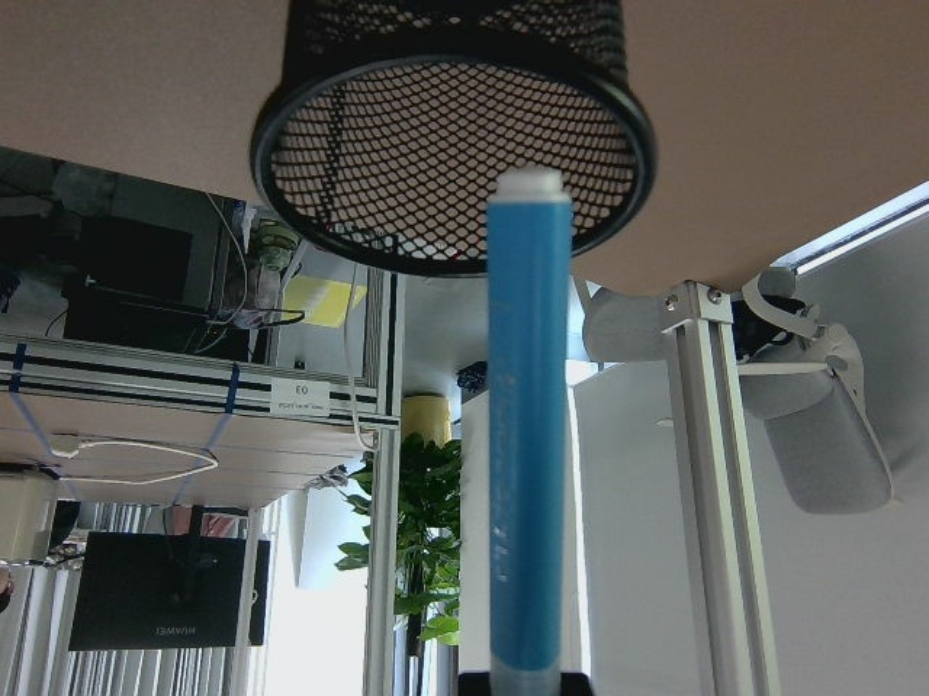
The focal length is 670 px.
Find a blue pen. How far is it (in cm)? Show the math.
Position in the image: (526, 437)
Opposite edges: (489, 432), (565, 432)
Size in pixels = 565 - 489 = 76 px
True size: about 1.2 cm
Distance from the camera = focal length * true size / size in pixels = 670 * 1.2 / 76 = 10.6 cm
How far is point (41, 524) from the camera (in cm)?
130.5
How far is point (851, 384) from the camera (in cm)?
145.5
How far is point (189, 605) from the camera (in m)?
1.985
